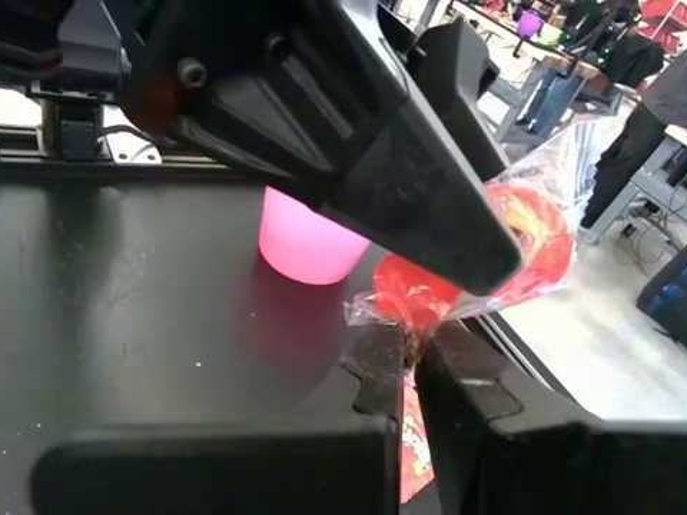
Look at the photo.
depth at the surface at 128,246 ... 458 mm
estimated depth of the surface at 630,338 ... 2328 mm
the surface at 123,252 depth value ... 449 mm
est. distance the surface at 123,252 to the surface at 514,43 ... 3090 mm
